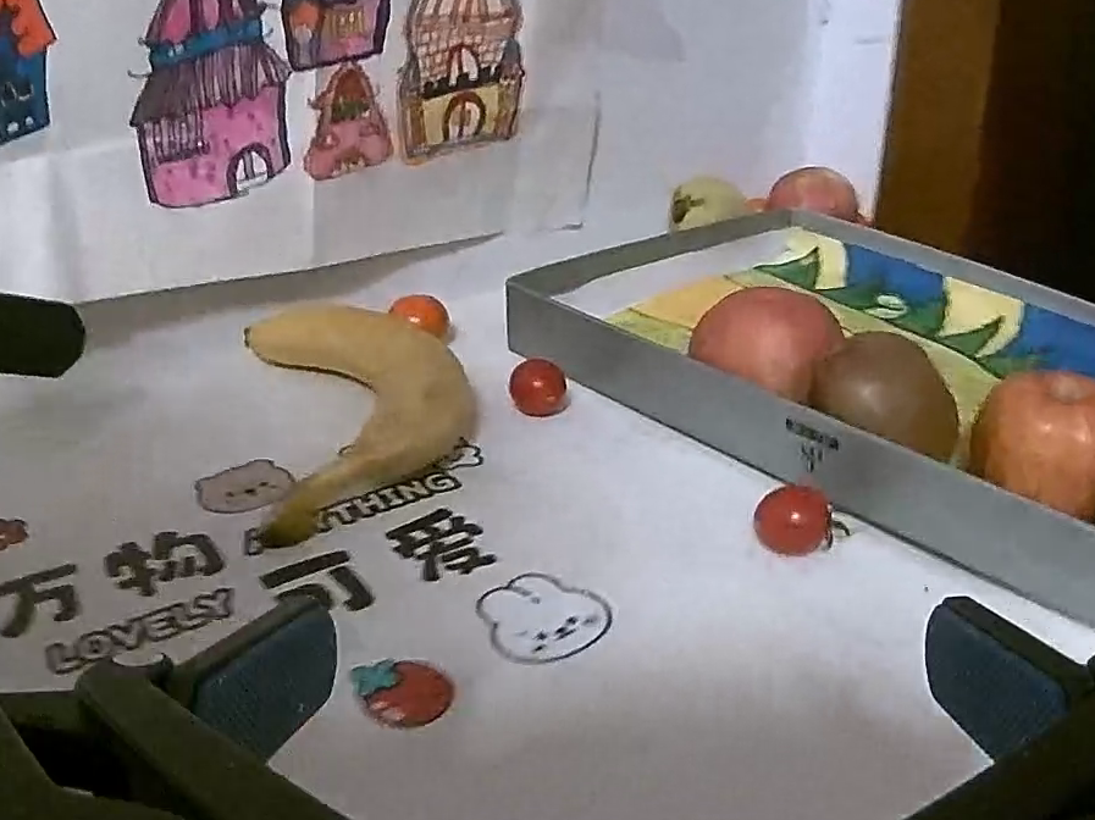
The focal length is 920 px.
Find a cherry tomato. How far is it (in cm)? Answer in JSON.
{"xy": [792, 522], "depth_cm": 31.4}
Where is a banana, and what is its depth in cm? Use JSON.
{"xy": [426, 406], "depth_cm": 35.0}
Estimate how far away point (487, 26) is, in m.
0.472
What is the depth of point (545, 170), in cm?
53.7
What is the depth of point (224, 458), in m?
0.346
